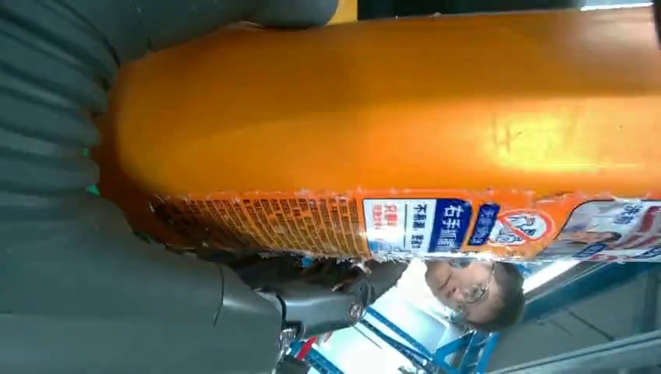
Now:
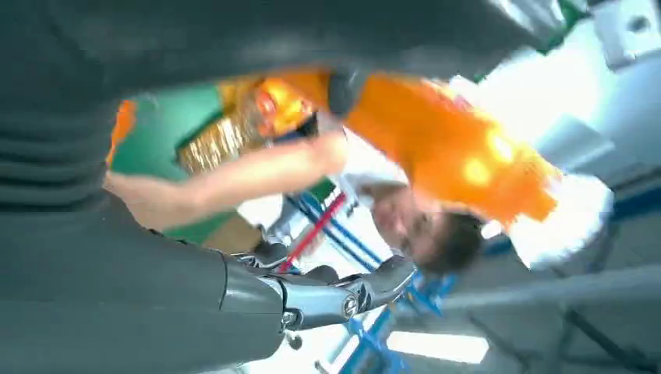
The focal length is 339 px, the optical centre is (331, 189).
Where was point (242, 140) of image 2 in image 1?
hidden
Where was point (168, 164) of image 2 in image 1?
hidden
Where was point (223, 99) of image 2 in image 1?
hidden
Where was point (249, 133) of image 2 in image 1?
hidden
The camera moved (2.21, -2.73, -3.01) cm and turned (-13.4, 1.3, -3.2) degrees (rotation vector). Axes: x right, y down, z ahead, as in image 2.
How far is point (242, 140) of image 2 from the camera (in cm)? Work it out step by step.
Same point in image 1: hidden, so can't triangulate
Depth by eye: about 59.6 cm
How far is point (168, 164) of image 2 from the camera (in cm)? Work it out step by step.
Same point in image 1: hidden, so can't triangulate
Depth by eye: about 52.1 cm
